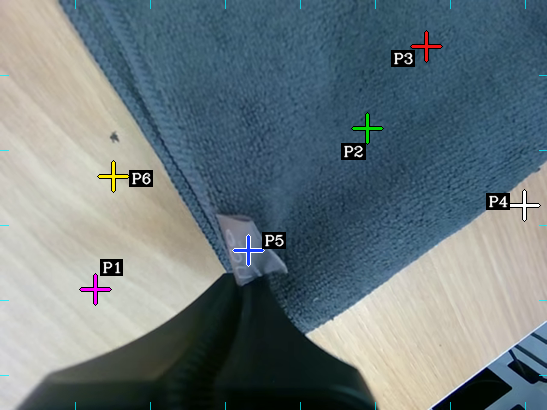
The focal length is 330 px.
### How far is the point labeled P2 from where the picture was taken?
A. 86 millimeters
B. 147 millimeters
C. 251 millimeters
B

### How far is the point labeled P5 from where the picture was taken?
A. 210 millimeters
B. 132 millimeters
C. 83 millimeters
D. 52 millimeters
B

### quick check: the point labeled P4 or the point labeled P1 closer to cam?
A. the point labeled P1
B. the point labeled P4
A

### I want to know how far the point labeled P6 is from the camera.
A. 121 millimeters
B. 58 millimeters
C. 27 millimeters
A

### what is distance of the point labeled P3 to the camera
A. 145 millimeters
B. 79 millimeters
A

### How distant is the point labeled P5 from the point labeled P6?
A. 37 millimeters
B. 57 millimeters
B

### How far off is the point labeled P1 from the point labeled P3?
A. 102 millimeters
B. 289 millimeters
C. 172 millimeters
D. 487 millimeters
C

